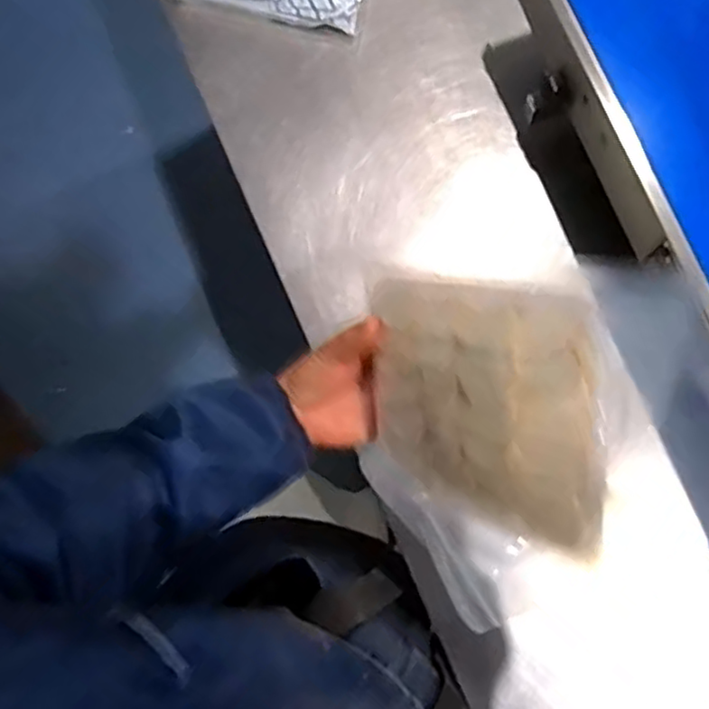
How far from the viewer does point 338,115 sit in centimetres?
70.0

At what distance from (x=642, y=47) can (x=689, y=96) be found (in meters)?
0.060

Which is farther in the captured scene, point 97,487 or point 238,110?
point 238,110

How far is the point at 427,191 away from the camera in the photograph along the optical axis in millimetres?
694

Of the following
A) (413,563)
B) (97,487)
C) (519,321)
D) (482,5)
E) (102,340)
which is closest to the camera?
(519,321)

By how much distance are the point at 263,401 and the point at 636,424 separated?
363mm

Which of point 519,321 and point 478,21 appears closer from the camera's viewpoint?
point 519,321

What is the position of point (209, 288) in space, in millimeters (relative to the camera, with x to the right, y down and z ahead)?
(-285, -138, 1397)

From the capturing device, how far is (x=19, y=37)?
1639 mm

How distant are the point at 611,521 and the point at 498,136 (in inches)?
16.26

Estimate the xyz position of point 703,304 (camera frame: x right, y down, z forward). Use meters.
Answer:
(0.285, -0.040, 0.500)

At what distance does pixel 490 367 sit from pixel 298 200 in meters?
0.415

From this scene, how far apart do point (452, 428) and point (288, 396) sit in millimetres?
143

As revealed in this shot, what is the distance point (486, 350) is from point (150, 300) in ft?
3.826

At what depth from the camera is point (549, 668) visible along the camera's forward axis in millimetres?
606

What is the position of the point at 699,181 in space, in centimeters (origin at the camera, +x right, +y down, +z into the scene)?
(30.7, -15.4, 53.8)

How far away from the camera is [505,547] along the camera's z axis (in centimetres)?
61.4

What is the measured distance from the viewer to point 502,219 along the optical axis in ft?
2.236

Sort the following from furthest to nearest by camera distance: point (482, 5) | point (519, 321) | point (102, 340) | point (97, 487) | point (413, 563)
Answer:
point (102, 340), point (482, 5), point (413, 563), point (97, 487), point (519, 321)

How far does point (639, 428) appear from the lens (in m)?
0.610

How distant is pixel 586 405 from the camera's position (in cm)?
30.8

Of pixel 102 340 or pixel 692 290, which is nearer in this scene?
pixel 692 290

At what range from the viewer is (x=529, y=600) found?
24.03 inches
